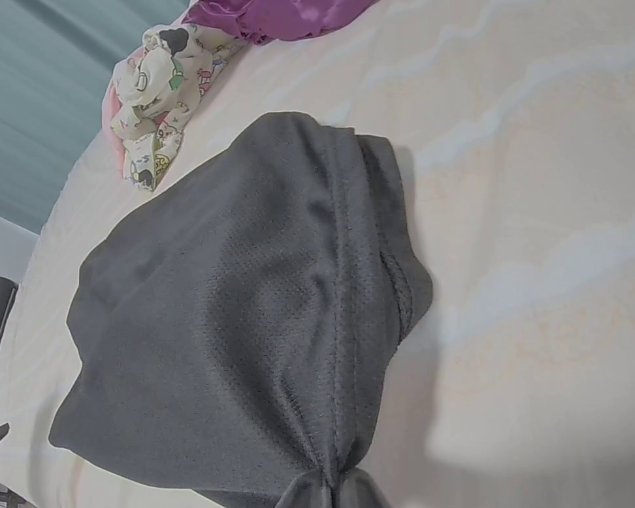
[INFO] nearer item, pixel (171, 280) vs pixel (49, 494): pixel (171, 280)
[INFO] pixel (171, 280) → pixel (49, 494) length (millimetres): 355
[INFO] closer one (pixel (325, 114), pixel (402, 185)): pixel (402, 185)
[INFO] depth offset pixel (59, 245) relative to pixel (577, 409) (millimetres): 647
